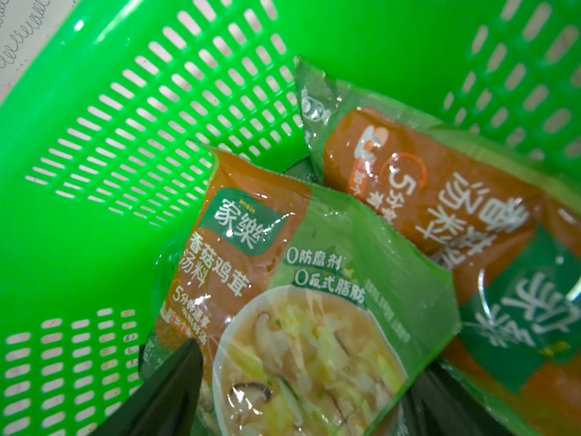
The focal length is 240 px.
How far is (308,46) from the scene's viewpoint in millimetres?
94

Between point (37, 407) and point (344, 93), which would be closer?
point (344, 93)

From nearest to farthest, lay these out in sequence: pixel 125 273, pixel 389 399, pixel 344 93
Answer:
pixel 389 399 → pixel 344 93 → pixel 125 273

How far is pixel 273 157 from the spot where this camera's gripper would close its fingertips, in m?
0.09

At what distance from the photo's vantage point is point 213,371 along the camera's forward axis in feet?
0.32

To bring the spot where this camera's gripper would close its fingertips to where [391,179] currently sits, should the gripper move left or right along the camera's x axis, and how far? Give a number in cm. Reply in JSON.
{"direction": "right", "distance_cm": 3.6}

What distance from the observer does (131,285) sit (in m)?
0.17

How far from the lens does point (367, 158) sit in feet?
0.32

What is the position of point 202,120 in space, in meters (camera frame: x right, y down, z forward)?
(-0.040, -0.042, 0.112)

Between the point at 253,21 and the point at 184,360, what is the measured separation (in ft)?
0.36

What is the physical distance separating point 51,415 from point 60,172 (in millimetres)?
111

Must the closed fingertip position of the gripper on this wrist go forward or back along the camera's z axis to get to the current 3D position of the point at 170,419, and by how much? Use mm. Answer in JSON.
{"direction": "back", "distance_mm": 17}

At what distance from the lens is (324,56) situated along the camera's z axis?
97 millimetres

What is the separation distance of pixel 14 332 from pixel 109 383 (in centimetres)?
5.2

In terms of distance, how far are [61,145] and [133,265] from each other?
87mm

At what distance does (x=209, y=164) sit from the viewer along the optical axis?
0.13 m

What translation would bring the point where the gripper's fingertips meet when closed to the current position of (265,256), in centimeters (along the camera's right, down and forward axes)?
(-1.3, -3.4, 0.2)

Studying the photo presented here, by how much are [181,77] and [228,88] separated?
18mm

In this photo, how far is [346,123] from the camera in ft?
0.33

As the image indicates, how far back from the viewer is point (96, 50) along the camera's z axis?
8.2 centimetres

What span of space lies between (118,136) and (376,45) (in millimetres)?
115

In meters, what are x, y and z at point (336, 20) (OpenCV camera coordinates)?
(0.017, -0.067, 0.086)

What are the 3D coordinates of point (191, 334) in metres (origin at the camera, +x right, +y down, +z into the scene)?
(-0.042, 0.046, 0.106)

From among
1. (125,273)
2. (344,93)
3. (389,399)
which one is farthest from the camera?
(125,273)

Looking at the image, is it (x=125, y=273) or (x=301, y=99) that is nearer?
(x=301, y=99)

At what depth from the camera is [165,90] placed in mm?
98

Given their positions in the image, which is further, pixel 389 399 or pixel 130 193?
pixel 130 193
